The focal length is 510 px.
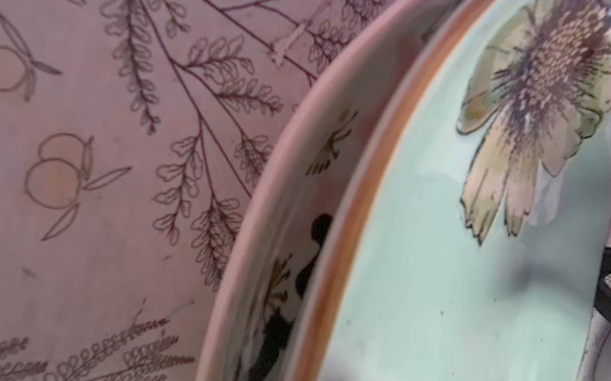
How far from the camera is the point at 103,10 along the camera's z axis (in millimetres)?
92

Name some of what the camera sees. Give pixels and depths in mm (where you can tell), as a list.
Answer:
- cream plate [264, 266]
- pale green flowered plate [463, 314]: 144 mm

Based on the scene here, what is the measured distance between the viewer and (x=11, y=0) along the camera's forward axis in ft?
0.273

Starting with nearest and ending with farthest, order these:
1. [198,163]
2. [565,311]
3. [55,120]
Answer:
[55,120] < [198,163] < [565,311]

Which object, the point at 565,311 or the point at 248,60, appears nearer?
the point at 248,60

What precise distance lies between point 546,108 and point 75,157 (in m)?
0.117

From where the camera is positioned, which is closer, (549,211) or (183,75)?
(183,75)

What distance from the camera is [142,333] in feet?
0.380

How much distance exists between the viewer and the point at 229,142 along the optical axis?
0.116 m

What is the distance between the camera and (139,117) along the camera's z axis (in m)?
0.102

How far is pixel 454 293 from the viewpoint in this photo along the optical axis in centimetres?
13.7

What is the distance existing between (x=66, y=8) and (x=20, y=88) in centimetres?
1.5

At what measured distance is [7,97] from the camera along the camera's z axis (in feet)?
0.285

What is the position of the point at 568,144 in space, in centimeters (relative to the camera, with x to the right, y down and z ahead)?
(8.0, -1.3, 15.3)

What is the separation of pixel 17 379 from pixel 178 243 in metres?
0.038

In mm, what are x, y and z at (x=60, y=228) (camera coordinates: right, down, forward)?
(-46, 7, 98)

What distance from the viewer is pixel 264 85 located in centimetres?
11.8
